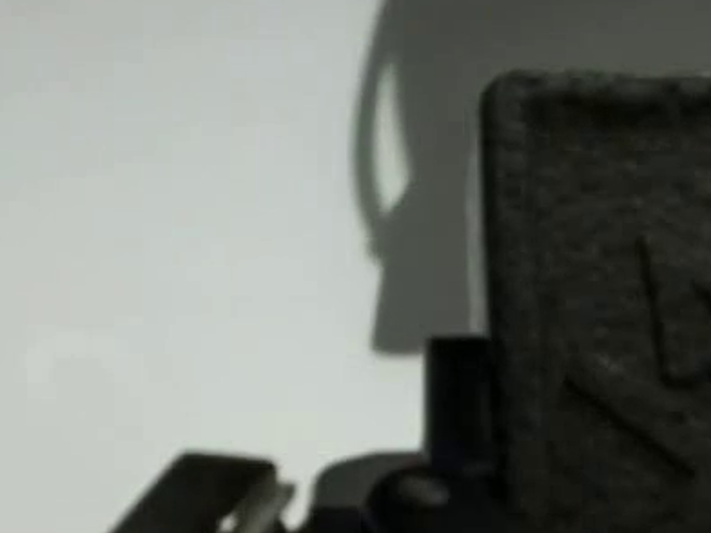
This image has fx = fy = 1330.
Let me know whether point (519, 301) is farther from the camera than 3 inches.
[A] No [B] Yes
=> [B] Yes
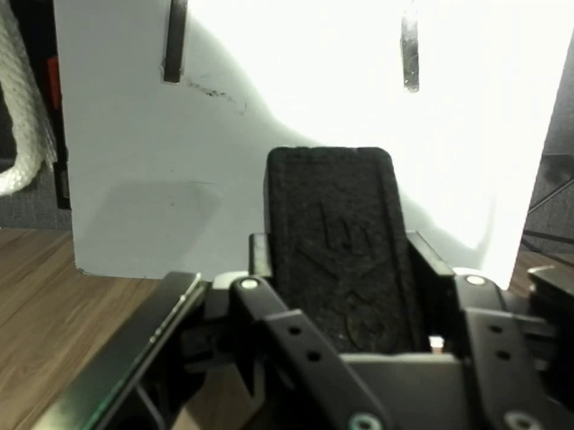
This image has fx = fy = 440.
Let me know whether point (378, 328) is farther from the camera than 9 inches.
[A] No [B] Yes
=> [A] No
